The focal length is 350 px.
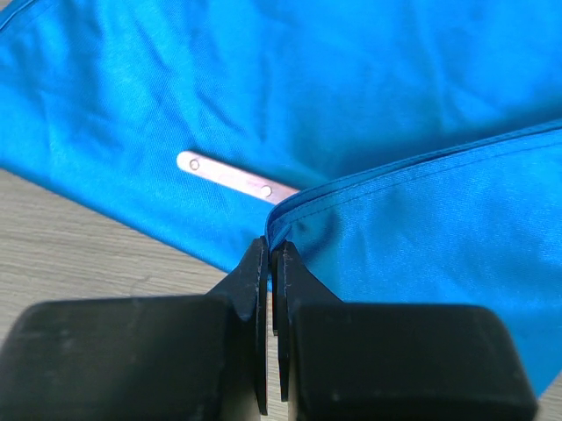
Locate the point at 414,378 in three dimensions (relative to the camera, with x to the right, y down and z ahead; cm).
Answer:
(1.1, 1.5, 2.9)

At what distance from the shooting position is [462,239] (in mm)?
166

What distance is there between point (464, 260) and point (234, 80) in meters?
0.15

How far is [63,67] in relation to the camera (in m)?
0.22

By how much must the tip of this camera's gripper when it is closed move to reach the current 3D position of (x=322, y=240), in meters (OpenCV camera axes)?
(0.023, -0.003, 0.021)

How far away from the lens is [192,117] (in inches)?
7.93

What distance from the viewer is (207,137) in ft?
0.66

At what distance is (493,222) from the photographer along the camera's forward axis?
0.16m

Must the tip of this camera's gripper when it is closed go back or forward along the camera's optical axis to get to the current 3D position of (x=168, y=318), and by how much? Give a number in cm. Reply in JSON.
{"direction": "back", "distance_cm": 11.6}

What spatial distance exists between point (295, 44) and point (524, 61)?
107 millimetres

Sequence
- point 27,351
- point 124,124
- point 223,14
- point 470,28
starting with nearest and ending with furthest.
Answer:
point 27,351
point 470,28
point 223,14
point 124,124

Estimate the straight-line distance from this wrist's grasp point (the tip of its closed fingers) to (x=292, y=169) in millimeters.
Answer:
60

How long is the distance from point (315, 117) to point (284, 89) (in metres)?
0.02

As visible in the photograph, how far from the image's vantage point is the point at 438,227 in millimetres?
166

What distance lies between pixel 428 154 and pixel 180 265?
165 mm

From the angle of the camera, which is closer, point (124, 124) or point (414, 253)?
point (414, 253)

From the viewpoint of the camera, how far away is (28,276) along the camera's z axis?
27.0 cm

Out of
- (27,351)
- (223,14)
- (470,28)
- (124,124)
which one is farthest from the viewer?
(124,124)

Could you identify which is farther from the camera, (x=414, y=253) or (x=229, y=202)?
(x=229, y=202)

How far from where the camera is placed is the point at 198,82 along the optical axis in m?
0.20

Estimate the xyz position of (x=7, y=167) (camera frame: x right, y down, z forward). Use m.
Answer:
(-0.194, -0.030, 0.241)

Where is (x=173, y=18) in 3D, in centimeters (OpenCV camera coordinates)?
(-6.1, -10.7, 19.1)

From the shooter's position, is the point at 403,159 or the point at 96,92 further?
the point at 96,92

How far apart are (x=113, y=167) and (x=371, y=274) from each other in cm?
17.2

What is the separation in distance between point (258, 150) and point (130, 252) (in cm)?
11.9

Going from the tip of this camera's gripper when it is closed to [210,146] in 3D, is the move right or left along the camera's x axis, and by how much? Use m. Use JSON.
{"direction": "left", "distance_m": 0.040}

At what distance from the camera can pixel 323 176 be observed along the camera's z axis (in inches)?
7.40
